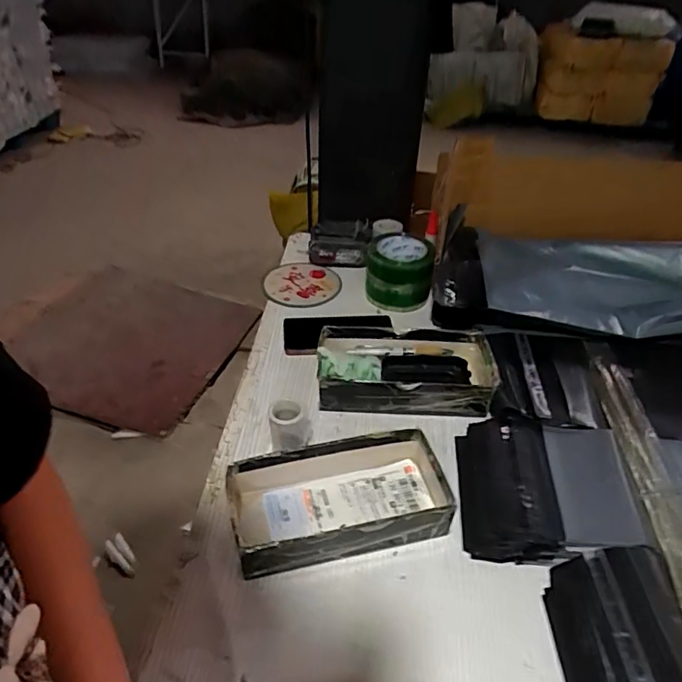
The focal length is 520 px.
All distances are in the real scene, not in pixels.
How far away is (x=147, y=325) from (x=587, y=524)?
1929mm

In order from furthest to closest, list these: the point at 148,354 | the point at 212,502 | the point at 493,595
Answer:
the point at 148,354, the point at 212,502, the point at 493,595

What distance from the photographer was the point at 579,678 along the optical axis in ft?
1.387

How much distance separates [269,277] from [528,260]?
42.4 cm

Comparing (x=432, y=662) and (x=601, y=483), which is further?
(x=601, y=483)

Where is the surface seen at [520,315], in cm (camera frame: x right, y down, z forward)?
(25.7, -3.7, 74.1)

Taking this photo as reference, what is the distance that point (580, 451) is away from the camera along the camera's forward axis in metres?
0.600

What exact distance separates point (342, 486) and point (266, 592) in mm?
132

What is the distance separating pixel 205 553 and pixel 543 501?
34.5cm

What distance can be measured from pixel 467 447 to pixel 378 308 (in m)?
0.289

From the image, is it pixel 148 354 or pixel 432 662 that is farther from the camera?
pixel 148 354

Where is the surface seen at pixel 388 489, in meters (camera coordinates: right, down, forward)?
(0.052, 0.162, 0.564)

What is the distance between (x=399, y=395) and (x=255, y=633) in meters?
0.301

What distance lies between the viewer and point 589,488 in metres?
0.556

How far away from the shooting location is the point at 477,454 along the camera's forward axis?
614mm

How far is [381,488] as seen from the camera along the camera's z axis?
0.565m

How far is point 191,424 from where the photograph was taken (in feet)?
5.503

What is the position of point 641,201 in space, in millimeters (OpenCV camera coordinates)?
(602, -279, 1038)

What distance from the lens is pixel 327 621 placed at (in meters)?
0.466

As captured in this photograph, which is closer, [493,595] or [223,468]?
[493,595]

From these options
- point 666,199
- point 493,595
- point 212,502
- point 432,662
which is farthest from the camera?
point 666,199

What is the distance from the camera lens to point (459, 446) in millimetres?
627

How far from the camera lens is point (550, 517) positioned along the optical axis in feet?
1.733
